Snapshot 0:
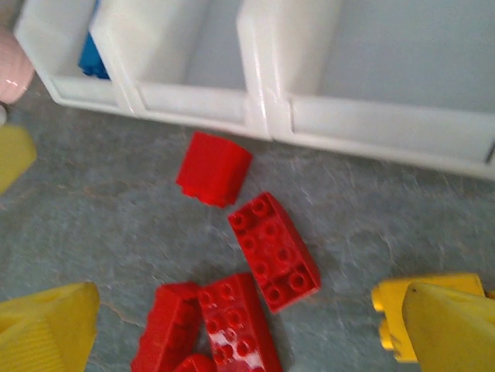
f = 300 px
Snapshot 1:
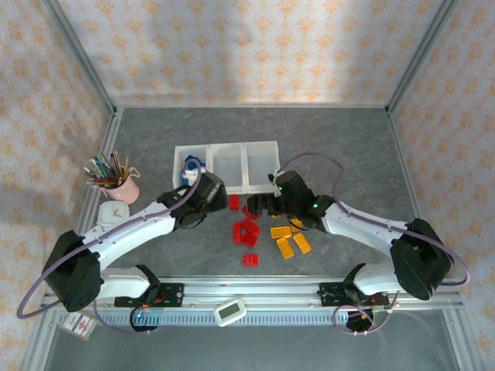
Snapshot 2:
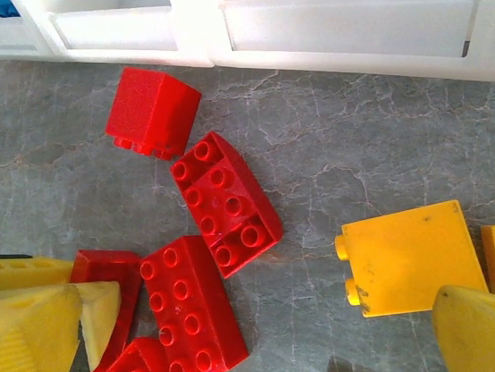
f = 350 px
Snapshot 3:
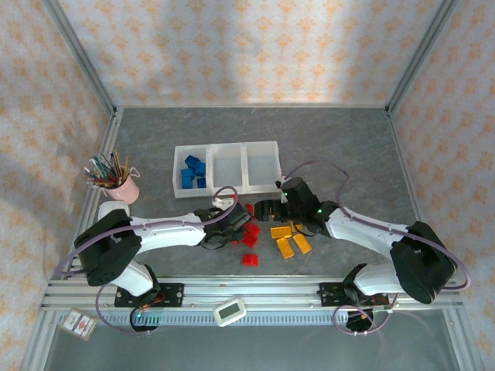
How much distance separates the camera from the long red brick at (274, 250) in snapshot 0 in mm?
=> Around 174mm.
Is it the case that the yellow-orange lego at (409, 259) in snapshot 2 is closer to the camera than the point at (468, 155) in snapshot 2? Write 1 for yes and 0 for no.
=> 1
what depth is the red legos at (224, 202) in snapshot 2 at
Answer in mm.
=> Approximately 163mm.
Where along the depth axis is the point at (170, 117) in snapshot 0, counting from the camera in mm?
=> It's roughly 216mm from the lens.
